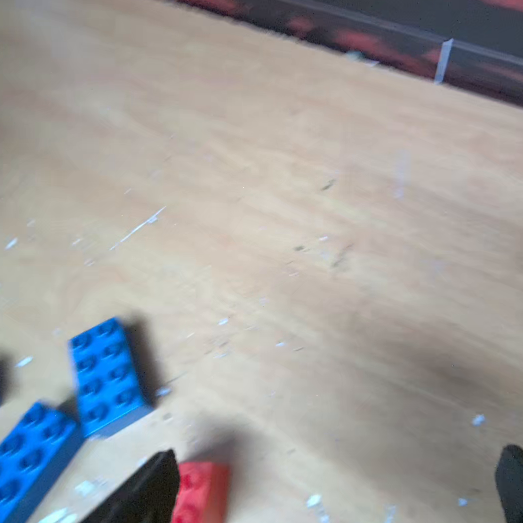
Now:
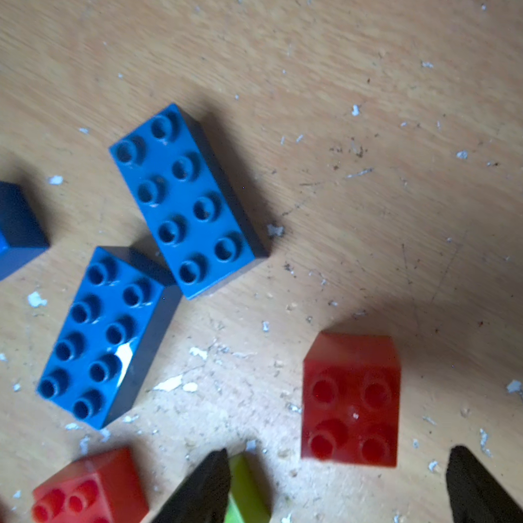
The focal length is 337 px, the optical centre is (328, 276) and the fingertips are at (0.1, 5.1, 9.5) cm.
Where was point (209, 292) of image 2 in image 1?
[106, 433]
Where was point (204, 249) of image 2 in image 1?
[109, 399]
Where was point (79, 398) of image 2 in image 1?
out of view
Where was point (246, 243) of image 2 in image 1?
[138, 394]
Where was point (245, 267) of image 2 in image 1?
[135, 413]
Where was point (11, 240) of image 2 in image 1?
out of view
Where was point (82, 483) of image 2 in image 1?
out of view
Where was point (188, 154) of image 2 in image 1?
[116, 343]
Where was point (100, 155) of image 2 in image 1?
[60, 346]
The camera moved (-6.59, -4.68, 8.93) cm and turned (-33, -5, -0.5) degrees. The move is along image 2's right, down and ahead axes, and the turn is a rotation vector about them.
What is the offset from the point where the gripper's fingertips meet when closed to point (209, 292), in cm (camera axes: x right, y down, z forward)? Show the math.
Same point in image 1: (106, 433)
Lens distortion: small, but non-square pixels can throw off triangulation
Depth ≈ 13.9 cm
Right of the camera = (x - centre x) * depth / focal length = (209 - 328) * 13.9 / 337 = -4.9 cm
Down from the camera = (y - centre y) * depth / focal length = (292 - 276) * 13.9 / 337 = 0.7 cm
Offset = (right, down, depth) - fingertips = (-4.9, 0.7, 13.9) - (0.1, 5.1, 9.5) = (-5.0, -4.4, 4.4) cm
Between the fingers? no
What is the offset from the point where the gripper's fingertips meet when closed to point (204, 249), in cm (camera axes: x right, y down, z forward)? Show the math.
Same point in image 1: (109, 399)
Lens distortion: small, but non-square pixels can throw off triangulation
Depth ≈ 12.7 cm
Right of the camera = (x - centre x) * depth / focal length = (204 - 328) * 12.7 / 337 = -4.7 cm
Down from the camera = (y - centre y) * depth / focal length = (249 - 276) * 12.7 / 337 = -1.0 cm
Offset = (right, down, depth) - fingertips = (-4.7, -1.0, 12.7) - (0.1, 5.1, 9.5) = (-4.8, -6.1, 3.2) cm
Between the fingers? no
